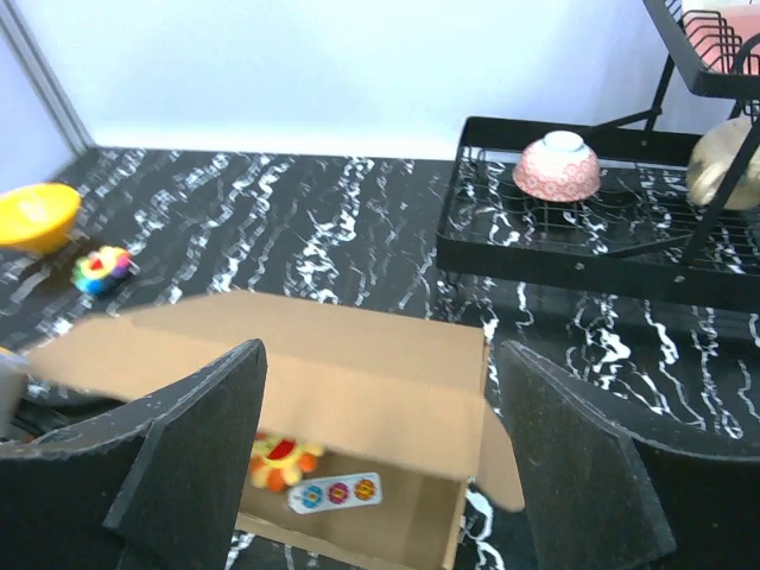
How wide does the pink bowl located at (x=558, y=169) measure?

Something like 4.1 inches.

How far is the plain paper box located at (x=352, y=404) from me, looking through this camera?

The depth is 9.1 inches.

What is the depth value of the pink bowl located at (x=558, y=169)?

23.4 inches.

